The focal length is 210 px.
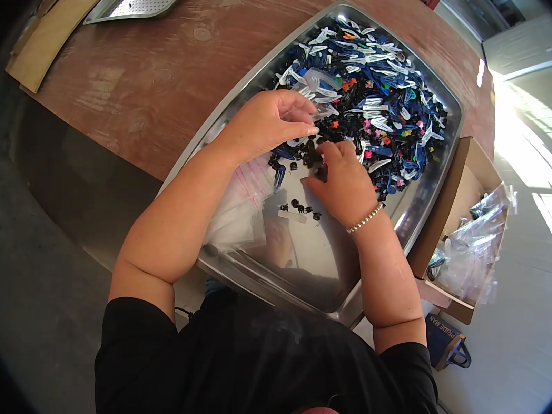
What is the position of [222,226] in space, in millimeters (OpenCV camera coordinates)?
(-81, 30, 319)

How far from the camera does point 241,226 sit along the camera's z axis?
32.3 centimetres

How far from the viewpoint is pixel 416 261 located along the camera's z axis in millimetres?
300

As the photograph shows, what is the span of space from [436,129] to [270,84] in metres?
0.352

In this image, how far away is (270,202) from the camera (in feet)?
2.363

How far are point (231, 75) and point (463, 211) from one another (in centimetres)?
59.0

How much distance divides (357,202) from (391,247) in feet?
0.250

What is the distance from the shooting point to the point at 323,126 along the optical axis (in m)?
0.322

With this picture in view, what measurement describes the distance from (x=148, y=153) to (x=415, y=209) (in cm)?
50.4

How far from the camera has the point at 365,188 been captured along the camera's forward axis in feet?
0.829

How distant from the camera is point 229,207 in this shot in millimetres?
317

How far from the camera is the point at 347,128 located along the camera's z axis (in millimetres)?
319

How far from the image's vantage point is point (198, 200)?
22.9 centimetres

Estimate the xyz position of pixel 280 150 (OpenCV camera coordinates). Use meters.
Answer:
(0.006, -0.087, 0.321)

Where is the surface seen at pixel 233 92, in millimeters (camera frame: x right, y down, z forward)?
(-65, -168, 275)

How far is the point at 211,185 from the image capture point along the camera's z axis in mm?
233
